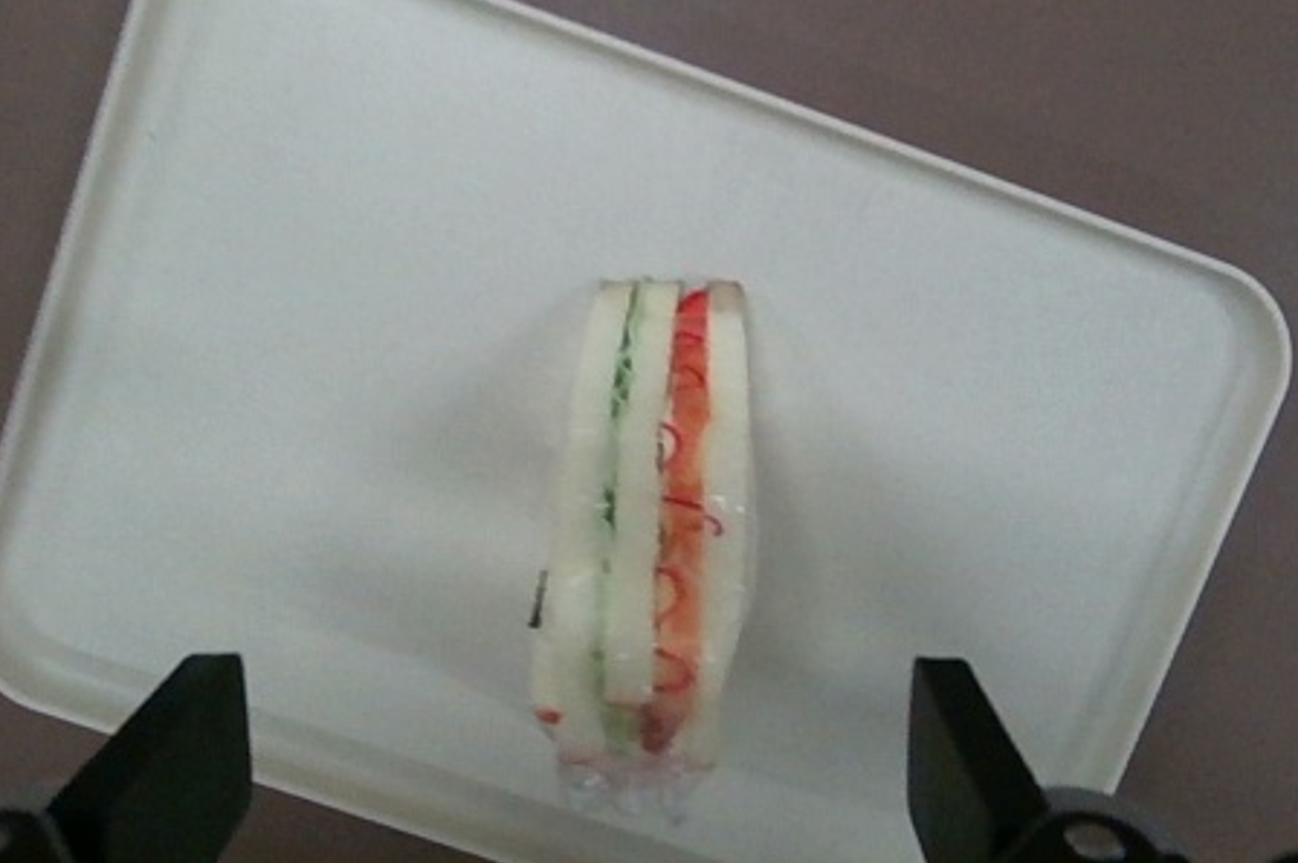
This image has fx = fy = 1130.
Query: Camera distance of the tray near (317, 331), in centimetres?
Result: Approx. 36.1 centimetres.
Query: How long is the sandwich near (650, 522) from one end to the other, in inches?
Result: Approx. 5.9 inches.
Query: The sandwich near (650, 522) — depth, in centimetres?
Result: Approx. 31.5 centimetres.
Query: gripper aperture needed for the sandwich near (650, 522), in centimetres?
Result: Approx. 5.8 centimetres.
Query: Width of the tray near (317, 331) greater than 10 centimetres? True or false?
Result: True.
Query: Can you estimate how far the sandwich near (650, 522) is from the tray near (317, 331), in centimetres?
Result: Approx. 12.9 centimetres.
